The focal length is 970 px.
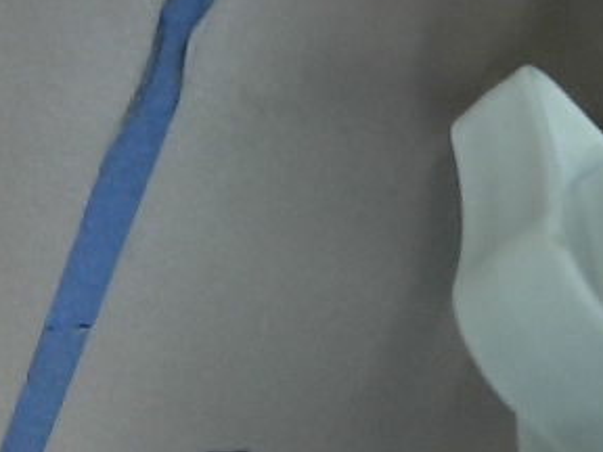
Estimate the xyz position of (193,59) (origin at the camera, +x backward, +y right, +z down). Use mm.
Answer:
(-196, -21, -33)

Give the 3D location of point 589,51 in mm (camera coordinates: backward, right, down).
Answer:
(-183, 56, -34)

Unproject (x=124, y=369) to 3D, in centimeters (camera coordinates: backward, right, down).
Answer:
(-24.1, -4.1, 3.3)

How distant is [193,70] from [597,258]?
89mm

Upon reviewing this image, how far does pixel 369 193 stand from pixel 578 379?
91 millimetres

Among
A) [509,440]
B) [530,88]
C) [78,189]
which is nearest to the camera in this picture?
[530,88]

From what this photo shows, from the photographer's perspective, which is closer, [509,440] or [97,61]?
[97,61]

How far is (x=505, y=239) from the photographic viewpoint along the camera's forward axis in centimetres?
12.9

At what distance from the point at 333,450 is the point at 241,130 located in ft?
0.295

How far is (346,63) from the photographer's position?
192 mm

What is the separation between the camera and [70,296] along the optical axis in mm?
231

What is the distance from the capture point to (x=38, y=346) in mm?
240

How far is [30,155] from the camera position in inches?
8.37

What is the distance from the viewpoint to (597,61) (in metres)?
0.184

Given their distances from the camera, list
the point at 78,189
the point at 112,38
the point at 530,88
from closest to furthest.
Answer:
the point at 530,88 → the point at 112,38 → the point at 78,189

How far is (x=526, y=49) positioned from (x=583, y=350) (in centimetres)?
8.1

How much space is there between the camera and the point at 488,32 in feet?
0.604

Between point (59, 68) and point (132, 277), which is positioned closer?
point (59, 68)

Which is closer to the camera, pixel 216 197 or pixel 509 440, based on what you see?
pixel 216 197

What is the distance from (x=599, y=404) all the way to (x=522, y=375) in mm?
10

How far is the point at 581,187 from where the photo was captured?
0.176 metres

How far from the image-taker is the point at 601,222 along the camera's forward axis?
6.44 inches

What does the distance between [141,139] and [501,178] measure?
0.089 m
